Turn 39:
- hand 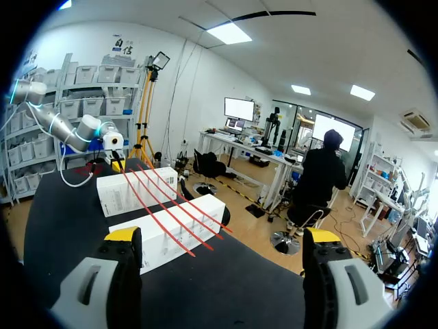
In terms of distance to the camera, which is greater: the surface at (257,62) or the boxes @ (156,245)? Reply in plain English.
Comparing the boxes @ (156,245) and the surface at (257,62), the more distant object is the surface at (257,62).
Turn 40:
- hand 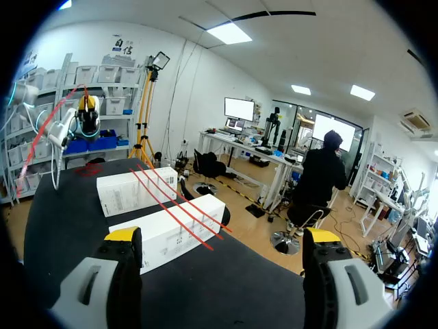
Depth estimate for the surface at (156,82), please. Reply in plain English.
From where the picture was taken, the surface at (156,82) is about 2.03 meters away.
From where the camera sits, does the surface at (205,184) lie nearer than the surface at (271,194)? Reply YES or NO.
NO
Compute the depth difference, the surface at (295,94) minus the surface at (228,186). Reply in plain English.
The depth of the surface at (295,94) minus the depth of the surface at (228,186) comes out to 1.93 meters.
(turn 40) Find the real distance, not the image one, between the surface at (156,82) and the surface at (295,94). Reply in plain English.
Taking depth into account, the surface at (156,82) and the surface at (295,94) are 4.66 meters apart.
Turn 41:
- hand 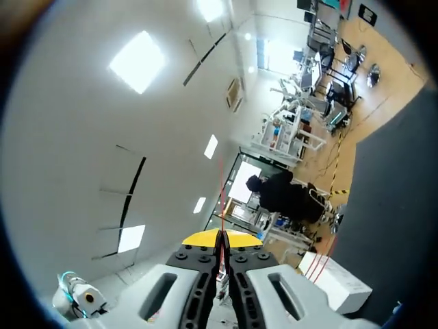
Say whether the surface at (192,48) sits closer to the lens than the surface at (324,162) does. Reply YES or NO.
YES
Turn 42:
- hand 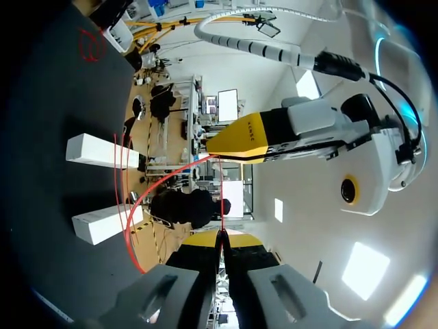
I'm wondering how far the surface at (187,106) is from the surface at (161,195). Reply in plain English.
Taking depth into account, the surface at (161,195) and the surface at (187,106) are 3.04 meters apart.
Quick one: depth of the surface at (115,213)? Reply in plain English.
From where the picture was taken, the surface at (115,213) is about 0.35 meters away.
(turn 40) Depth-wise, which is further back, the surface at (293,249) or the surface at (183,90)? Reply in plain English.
Of the surface at (293,249) and the surface at (183,90), the more distant from the viewpoint is the surface at (183,90).
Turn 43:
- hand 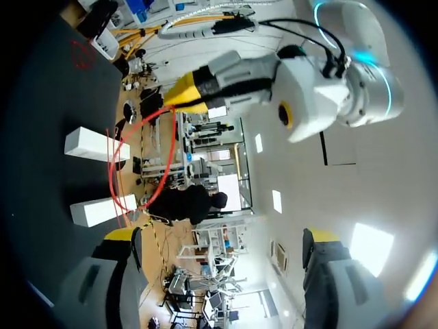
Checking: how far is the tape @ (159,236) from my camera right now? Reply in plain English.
In this image, the depth of the tape @ (159,236) is roughly 2.16 meters.
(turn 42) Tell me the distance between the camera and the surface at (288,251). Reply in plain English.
The estimated depth of the surface at (288,251) from the camera is 2.68 meters.
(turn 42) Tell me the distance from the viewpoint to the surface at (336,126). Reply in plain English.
From the look of it, the surface at (336,126) is 0.07 meters from the camera.
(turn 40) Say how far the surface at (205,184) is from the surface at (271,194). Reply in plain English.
The real-world distance between the surface at (205,184) and the surface at (271,194) is approximately 1.02 meters.
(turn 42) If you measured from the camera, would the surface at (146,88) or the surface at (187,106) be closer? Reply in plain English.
When the surface at (146,88) and the surface at (187,106) are compared by distance to the camera, the closer is the surface at (146,88).
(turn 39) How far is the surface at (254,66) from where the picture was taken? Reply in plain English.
The range from the camera to the surface at (254,66) is 3.07 meters.
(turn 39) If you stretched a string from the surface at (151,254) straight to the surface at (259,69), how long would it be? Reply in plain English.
The distance separating the surface at (151,254) and the surface at (259,69) is roughly 4.23 meters.
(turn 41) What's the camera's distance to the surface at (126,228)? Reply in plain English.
The z-distance from the camera to the surface at (126,228) is 1.84 meters.
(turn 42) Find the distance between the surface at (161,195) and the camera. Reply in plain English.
From where the picture was taken, the surface at (161,195) is about 1.59 meters away.
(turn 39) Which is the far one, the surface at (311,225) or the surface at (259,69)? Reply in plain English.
Between the surface at (311,225) and the surface at (259,69), the one lying at greater depth is the surface at (259,69).
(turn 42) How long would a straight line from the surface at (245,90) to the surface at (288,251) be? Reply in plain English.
The surface at (245,90) and the surface at (288,251) are 4.29 meters apart.
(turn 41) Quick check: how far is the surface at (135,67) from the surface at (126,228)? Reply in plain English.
distance from the surface at (135,67) to the surface at (126,228) is roughly 2.31 meters
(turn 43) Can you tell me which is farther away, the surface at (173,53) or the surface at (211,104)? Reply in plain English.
Between the surface at (173,53) and the surface at (211,104), the greater distance from the camera belongs to the surface at (173,53).
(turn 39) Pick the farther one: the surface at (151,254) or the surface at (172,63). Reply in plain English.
Looking at the surface at (151,254) and the surface at (172,63), the one further back is the surface at (172,63).
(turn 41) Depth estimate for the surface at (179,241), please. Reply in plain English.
Looking through the camera, the surface at (179,241) is about 4.41 meters away.
